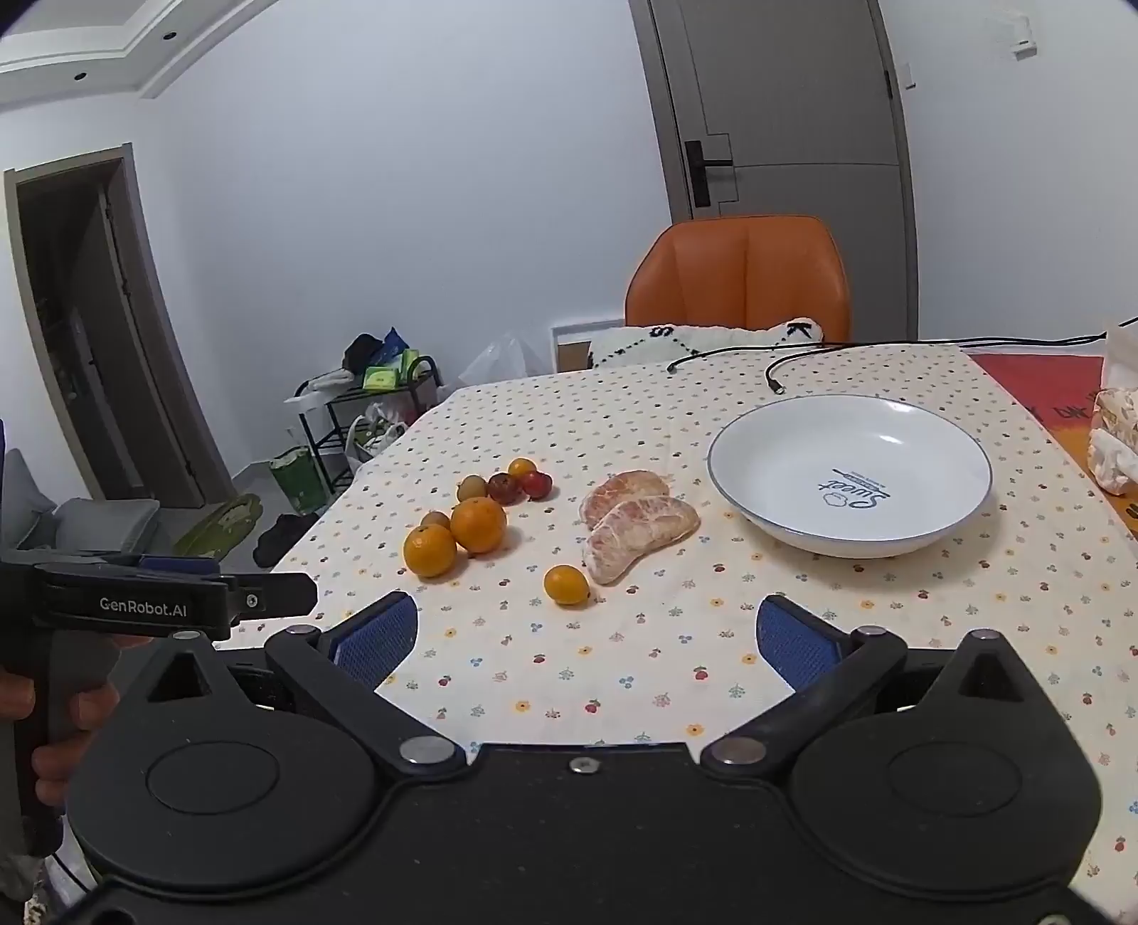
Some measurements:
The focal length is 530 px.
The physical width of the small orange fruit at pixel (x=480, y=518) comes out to 0.04m.
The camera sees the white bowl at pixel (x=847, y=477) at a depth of 0.37m.
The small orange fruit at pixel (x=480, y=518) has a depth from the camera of 0.37m.
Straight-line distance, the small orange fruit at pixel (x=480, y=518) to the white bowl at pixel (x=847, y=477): 0.28m.
